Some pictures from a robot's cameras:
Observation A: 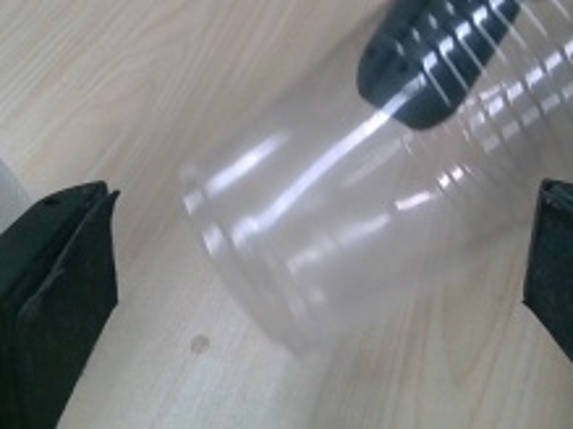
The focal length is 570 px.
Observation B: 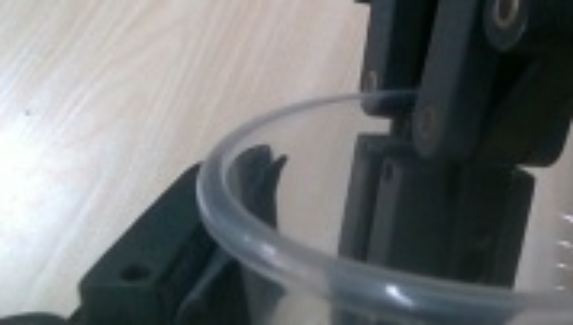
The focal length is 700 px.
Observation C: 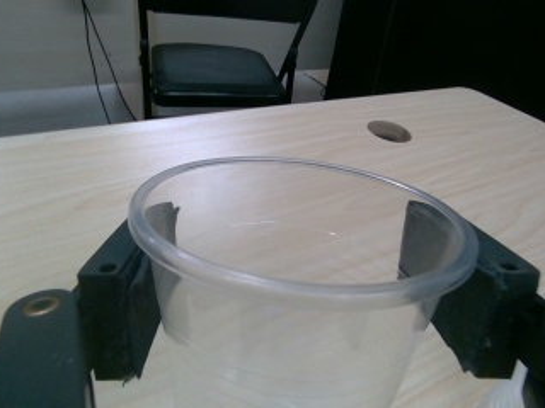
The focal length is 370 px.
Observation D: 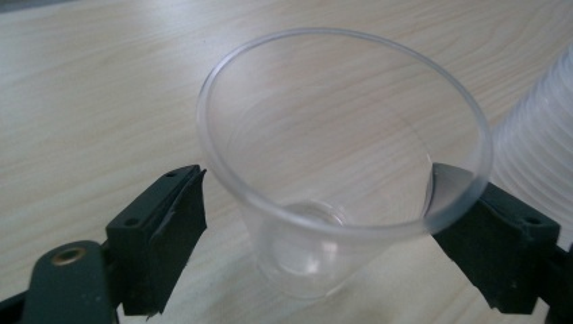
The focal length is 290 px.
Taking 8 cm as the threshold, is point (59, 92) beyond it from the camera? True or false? True.
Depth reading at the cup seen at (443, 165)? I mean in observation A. About 12.4 cm.
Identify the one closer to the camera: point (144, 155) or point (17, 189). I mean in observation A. Point (17, 189).
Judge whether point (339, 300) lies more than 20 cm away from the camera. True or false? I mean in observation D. False.
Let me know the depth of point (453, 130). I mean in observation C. About 44.5 cm.
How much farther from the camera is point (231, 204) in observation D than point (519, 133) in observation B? 6.6 cm.
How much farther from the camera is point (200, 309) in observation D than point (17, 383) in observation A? 6.0 cm.
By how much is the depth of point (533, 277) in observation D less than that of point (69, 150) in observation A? 18.4 cm.
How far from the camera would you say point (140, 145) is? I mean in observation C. About 31.6 cm.
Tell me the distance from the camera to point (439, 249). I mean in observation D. About 15.1 cm.
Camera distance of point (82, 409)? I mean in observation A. About 18.3 cm.
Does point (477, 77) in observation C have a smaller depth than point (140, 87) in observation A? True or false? False.
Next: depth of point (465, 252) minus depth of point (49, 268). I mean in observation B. About -13.1 cm.
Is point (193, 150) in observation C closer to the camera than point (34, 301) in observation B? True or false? False.
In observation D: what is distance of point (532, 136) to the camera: About 11.9 cm.
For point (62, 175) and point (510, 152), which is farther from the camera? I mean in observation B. Point (62, 175).
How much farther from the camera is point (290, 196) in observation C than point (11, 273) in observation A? 5.9 cm.
